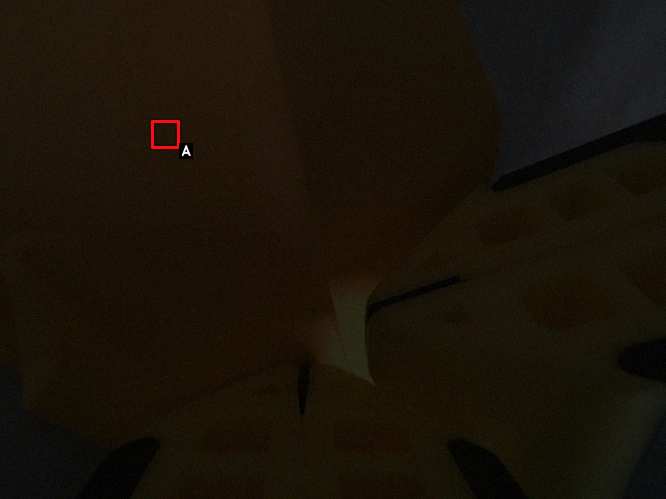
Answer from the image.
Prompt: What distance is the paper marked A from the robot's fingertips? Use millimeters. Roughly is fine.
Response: 58

